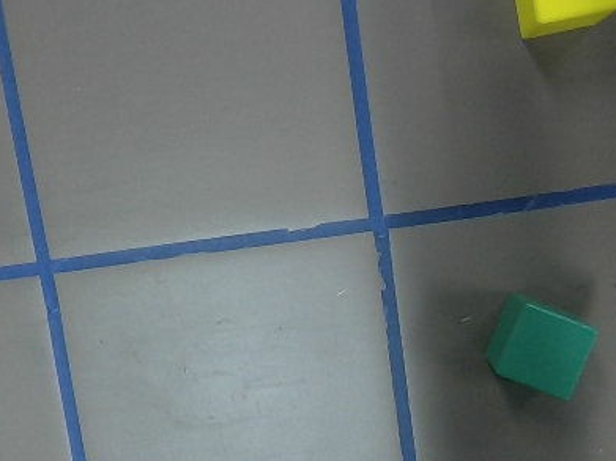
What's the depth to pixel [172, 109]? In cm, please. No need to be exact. 51 centimetres
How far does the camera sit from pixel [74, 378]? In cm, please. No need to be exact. 53 centimetres
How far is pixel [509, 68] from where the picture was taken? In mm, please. 489 millimetres
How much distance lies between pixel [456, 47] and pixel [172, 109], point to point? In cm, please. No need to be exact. 19 centimetres
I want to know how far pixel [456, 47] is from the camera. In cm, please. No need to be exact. 49 centimetres
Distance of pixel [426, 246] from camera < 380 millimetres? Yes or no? no
